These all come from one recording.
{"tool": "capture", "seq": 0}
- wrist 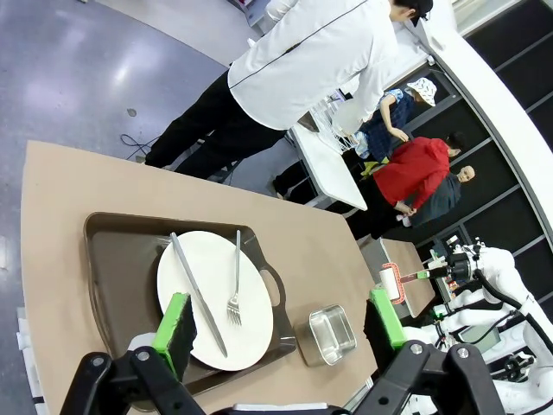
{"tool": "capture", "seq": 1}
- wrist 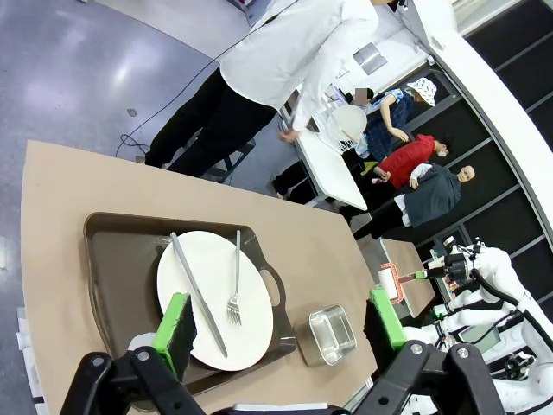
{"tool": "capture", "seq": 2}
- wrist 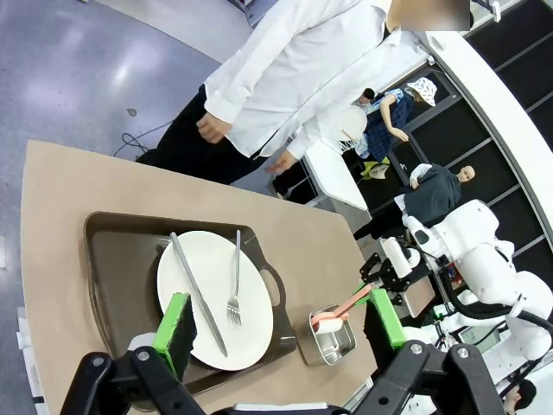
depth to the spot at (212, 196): 69 centimetres.
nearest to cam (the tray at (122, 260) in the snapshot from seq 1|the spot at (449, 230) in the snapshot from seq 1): The tray at (122, 260) in the snapshot from seq 1.
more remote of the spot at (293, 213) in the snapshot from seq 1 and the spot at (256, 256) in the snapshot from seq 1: The spot at (293, 213) in the snapshot from seq 1.
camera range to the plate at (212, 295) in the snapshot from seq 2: 52 centimetres.
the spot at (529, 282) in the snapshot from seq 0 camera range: 321 centimetres.
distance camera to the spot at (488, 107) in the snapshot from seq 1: 367 centimetres.
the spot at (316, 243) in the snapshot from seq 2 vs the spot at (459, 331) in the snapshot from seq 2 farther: The spot at (459, 331) in the snapshot from seq 2.
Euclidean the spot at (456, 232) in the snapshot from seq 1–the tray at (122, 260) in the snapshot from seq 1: 452 centimetres.
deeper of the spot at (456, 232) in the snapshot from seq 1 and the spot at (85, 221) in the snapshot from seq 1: The spot at (456, 232) in the snapshot from seq 1.
